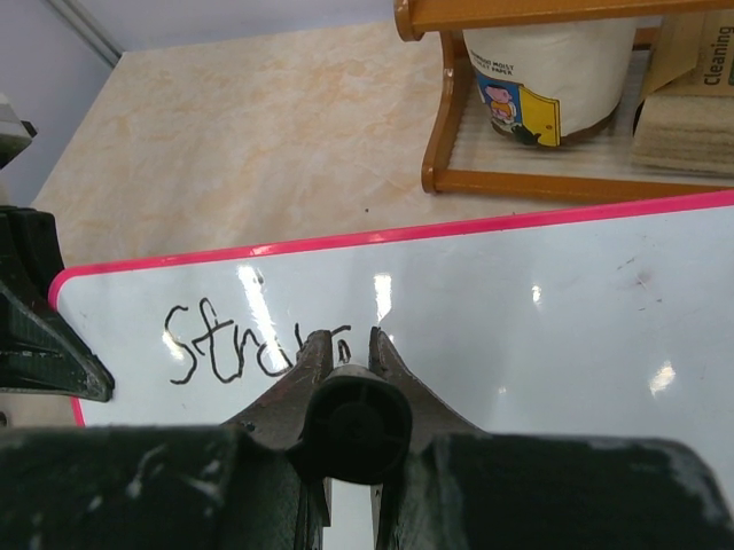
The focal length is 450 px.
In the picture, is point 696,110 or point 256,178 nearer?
point 696,110

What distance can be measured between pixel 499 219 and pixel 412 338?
0.064 meters

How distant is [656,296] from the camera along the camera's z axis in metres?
0.169

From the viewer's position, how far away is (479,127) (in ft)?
1.468

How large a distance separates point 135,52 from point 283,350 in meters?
0.772

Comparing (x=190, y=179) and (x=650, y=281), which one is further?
(x=190, y=179)

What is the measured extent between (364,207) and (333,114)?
0.149 metres

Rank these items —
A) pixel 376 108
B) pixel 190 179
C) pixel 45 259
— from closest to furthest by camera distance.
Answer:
pixel 45 259 → pixel 376 108 → pixel 190 179

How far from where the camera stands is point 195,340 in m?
0.238

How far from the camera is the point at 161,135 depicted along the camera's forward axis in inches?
24.79

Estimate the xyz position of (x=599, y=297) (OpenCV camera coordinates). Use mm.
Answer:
(91, 7, 176)

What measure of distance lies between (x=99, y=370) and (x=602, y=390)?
0.260 metres

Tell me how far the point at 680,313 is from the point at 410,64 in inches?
17.77

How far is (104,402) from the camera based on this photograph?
0.262m

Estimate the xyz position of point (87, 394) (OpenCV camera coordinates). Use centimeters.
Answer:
(-16.2, 6.7, 25.8)

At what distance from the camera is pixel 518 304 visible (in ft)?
0.608

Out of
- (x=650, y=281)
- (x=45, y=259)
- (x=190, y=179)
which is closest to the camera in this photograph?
(x=650, y=281)

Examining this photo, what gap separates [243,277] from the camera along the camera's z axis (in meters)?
0.224

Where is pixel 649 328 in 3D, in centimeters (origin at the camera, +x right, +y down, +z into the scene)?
(10.9, 1.9, 17.1)

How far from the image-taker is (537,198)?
38.9cm

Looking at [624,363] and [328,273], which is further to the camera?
[328,273]

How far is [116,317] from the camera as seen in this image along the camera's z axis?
251mm

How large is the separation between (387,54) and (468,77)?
149 mm
